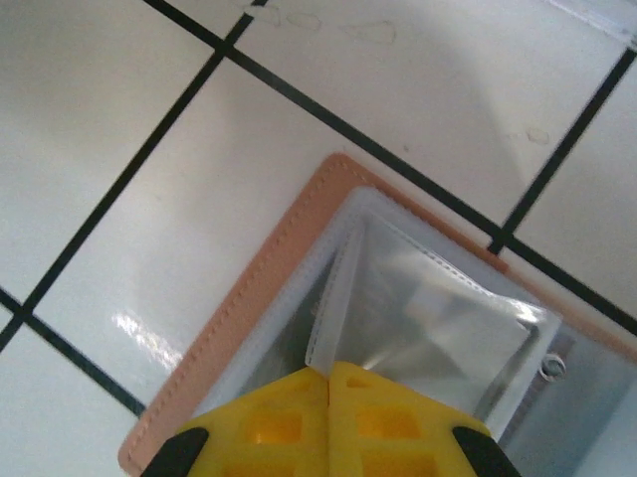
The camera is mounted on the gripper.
camera range to point (32, 344) = 114 millimeters
depth of point (171, 175) = 117 millimeters
point (193, 213) distance from viewpoint = 115 millimeters
point (36, 173) camera depth = 119 millimeters
measured depth of point (566, 270) = 107 millimeters
camera depth of point (177, 260) = 114 millimeters
distance camera to point (297, 389) = 79 millimeters
point (566, 270) / point (177, 260) distance = 110 millimeters
